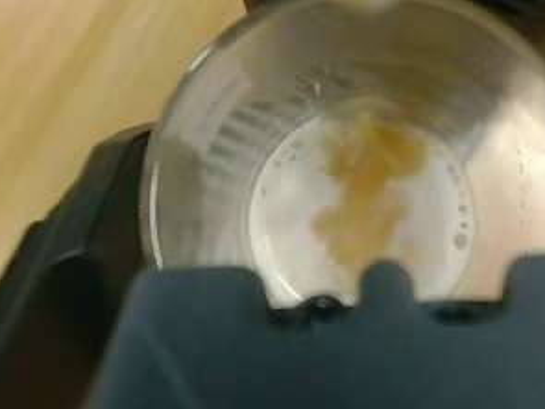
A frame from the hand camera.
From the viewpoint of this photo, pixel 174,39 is 207mm away.
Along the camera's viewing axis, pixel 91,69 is 207mm out.
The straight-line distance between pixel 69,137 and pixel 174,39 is 50mm.
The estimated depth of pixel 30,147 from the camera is 205mm.
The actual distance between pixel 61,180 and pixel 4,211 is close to 20mm.
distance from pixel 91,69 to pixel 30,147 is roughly 34mm
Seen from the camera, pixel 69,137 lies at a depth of 204mm.
